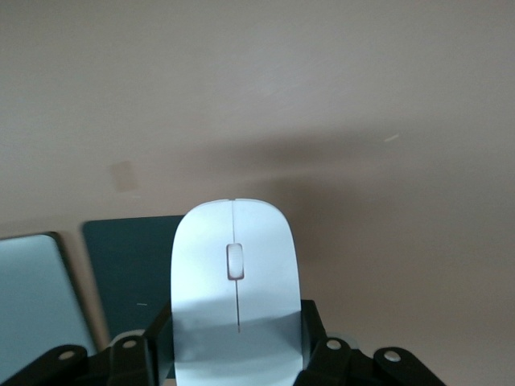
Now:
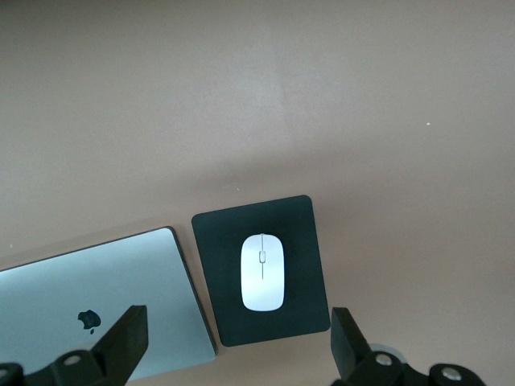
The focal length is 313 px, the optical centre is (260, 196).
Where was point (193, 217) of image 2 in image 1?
[83, 224]
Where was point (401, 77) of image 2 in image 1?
[361, 70]
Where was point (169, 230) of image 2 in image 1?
[50, 237]
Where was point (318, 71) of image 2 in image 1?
[245, 52]
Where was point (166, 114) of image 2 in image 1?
[48, 92]
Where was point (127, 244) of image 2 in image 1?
[1, 248]
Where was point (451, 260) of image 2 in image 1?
[407, 318]
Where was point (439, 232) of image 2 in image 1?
[394, 283]
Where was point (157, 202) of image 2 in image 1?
[40, 201]
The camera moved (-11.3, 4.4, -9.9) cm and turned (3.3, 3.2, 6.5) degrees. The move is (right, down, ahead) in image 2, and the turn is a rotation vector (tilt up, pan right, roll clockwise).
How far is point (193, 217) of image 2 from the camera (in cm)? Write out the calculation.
Same point in image 1: (83, 224)
Lens distortion: small
With the camera's turn undone = (83, 224) rotated by (-3.3, -3.2, -6.5) degrees = (63, 265)
Shift in x = 63 - 193 = -130 px
Pixels from centre = 63 - 260 = -197 px
Depth = (focal length * move right - pixels from centre * move ahead) / shift = (313 * (-11.3) - (-197) * (-9.9)) / (-130) = (-3536.9 - 1950.3) / (-130) = -5487.2 / (-130) = 42.2 cm
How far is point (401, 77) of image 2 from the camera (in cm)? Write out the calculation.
Same point in image 1: (361, 70)
Lens distortion: small
With the camera's turn undone = (361, 70) rotated by (-3.3, -3.2, -6.5) degrees = (327, 83)
Shift in x = 327 - 401 = -74 px
Pixels from centre = 327 - 260 = 67 px
Depth = (focal length * move right - pixels from centre * move ahead) / shift = (313 * (-11.3) - 67 * (-9.9)) / (-74) = (-3536.9 - (-663.3)) / (-74) = -2873.6 / (-74) = 38.8 cm
